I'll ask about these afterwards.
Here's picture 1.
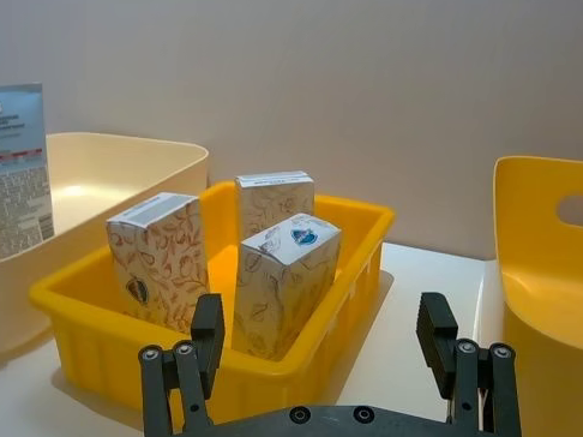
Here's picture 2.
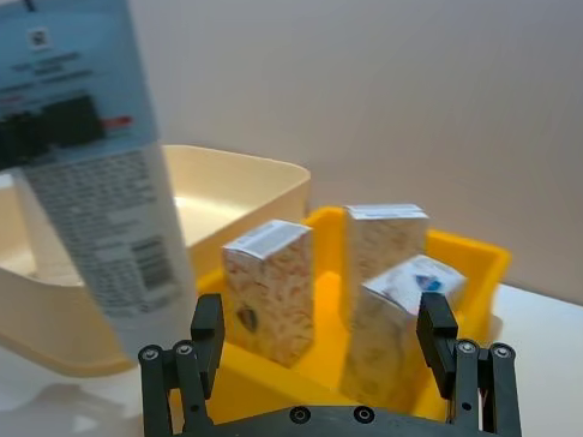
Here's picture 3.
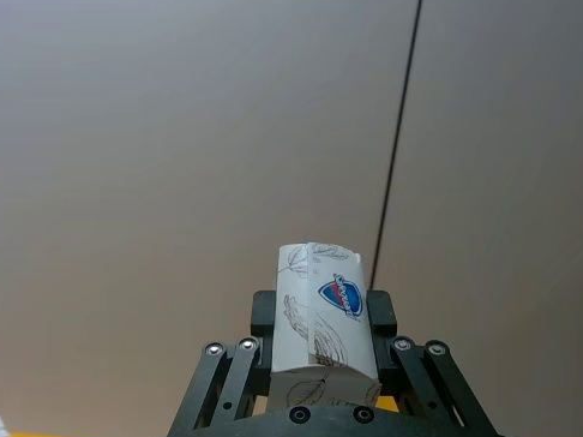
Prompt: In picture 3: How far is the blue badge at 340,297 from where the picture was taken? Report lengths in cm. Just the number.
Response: 16.2

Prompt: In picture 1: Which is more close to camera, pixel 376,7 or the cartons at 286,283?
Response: cartons at 286,283

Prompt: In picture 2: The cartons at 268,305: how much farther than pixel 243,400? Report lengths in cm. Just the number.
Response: 4.4

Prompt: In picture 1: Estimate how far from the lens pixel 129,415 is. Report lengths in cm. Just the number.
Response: 28.9

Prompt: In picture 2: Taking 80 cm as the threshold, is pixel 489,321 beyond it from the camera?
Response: No.

